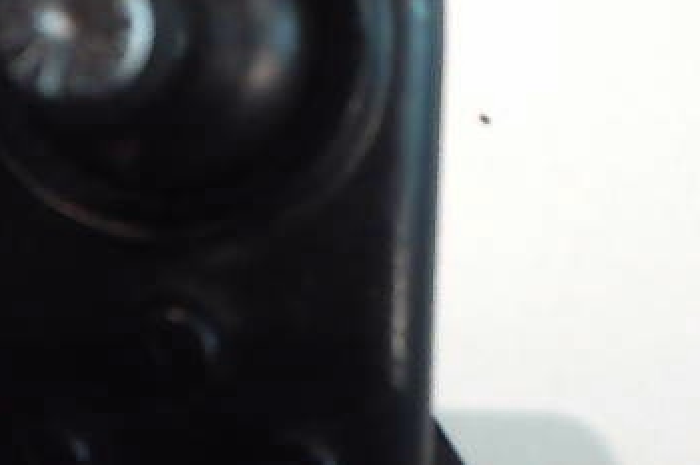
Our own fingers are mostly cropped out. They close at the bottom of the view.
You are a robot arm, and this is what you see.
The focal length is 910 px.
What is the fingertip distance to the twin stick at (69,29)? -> roughly 2.0 inches
